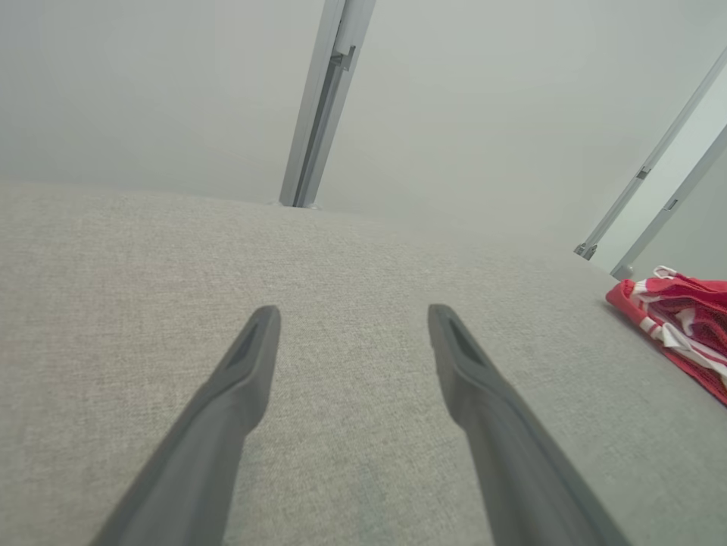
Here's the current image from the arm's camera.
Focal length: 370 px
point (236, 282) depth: 21 cm.
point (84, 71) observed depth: 42 cm.
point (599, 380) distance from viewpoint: 26 cm.
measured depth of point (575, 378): 25 cm.
